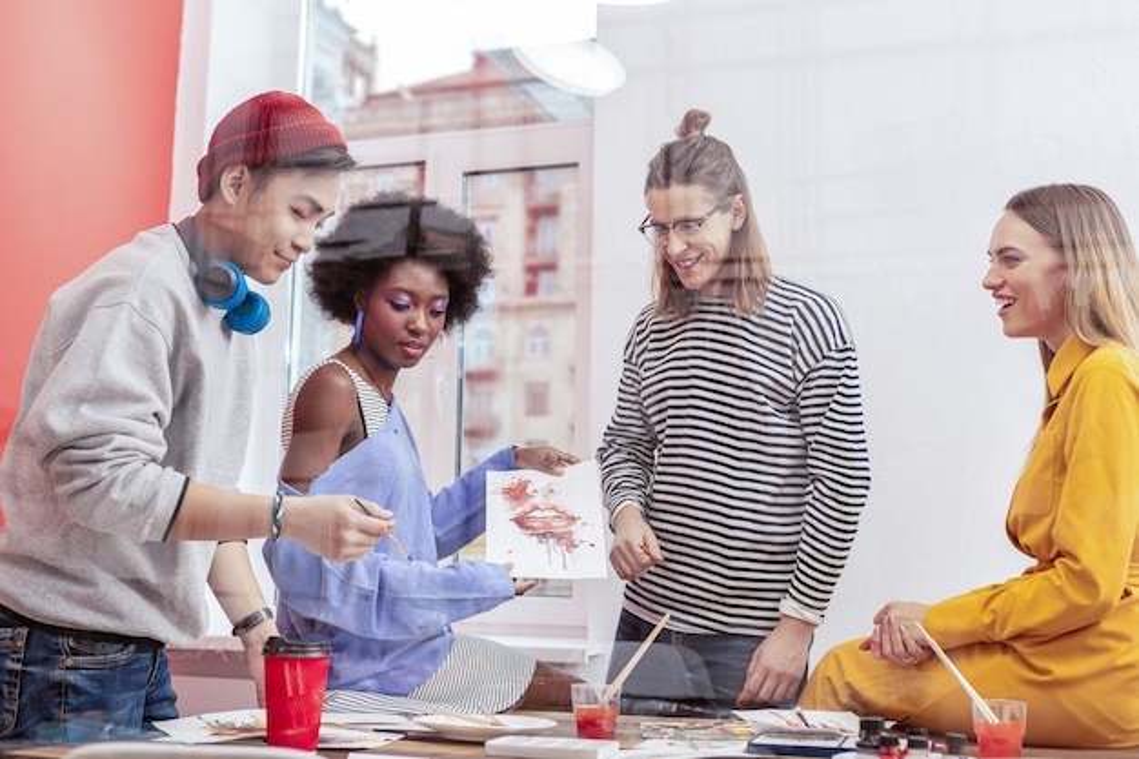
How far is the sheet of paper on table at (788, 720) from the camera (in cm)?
192.7
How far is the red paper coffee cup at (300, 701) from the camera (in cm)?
179.5
